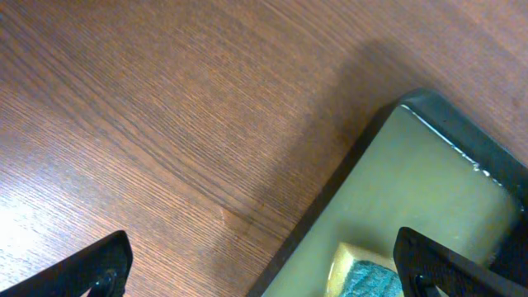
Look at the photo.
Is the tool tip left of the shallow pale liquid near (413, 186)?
yes
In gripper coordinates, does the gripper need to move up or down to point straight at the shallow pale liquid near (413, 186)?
down
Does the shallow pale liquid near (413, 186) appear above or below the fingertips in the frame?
above
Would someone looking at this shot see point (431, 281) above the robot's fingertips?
no
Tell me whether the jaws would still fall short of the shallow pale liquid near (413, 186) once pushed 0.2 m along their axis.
no
